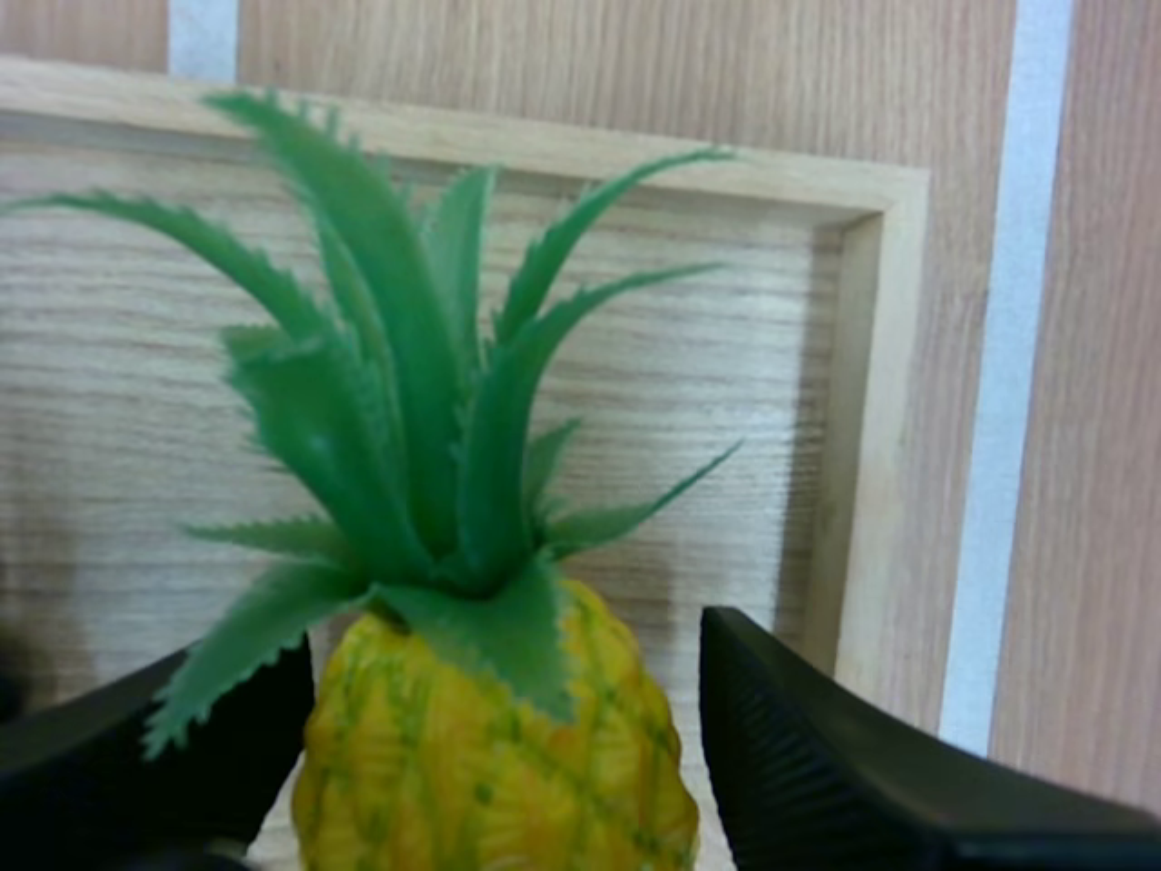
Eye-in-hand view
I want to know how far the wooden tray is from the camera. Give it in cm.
12.5
